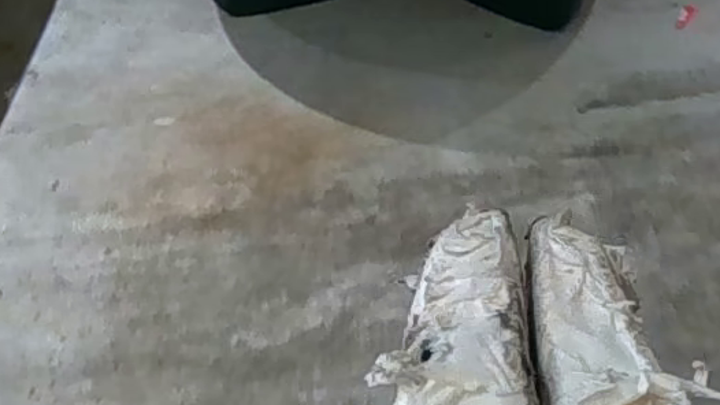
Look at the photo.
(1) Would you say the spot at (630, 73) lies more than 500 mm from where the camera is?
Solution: Yes.
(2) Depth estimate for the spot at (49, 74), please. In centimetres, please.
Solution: About 136.4 cm.
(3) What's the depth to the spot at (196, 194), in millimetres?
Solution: About 1117 mm.
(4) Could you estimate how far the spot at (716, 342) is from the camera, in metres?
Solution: About 0.844 m.
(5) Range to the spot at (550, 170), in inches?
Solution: About 42.1 in.
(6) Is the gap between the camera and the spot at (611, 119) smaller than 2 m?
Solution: Yes.
